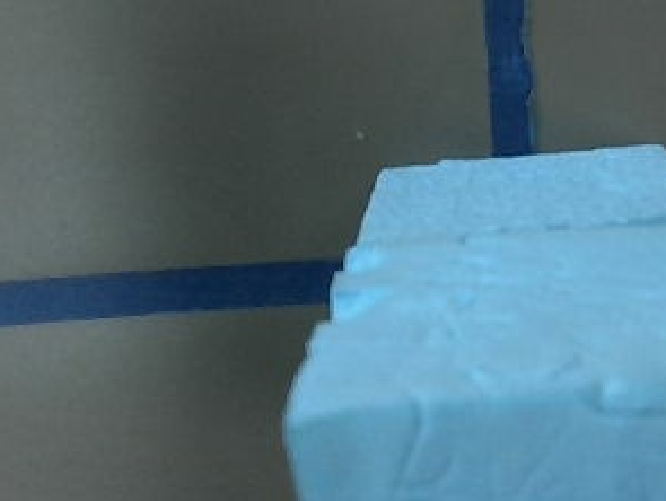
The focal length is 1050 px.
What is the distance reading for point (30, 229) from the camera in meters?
0.234

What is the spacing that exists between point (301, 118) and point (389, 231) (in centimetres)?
5.0

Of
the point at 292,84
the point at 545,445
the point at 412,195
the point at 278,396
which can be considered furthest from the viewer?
the point at 278,396

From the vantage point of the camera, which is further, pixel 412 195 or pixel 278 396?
pixel 278 396

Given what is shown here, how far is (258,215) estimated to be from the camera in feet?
0.746

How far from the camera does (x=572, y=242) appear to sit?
15.1cm

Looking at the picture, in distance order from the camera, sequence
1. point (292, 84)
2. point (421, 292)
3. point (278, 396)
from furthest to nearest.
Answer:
point (278, 396), point (292, 84), point (421, 292)

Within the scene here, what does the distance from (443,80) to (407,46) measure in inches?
0.40

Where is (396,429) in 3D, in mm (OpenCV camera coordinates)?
(7, 18, 109)

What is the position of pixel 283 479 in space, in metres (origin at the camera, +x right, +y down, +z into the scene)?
(-0.011, 0.052, 0.245)

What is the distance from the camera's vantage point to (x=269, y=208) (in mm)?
227

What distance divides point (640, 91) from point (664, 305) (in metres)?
0.097

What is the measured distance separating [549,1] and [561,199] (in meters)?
0.047

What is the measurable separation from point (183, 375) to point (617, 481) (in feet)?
0.478

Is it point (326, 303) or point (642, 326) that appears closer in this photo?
point (642, 326)

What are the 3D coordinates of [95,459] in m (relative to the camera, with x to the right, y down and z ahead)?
(-0.052, 0.047, 0.248)

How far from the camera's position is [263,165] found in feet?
0.735

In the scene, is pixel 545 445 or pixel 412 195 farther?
pixel 412 195

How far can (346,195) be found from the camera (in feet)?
0.734

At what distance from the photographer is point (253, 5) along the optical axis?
21.5 cm

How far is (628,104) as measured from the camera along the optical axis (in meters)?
0.211

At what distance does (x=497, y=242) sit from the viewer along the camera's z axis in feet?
0.508

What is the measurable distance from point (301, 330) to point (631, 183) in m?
0.081
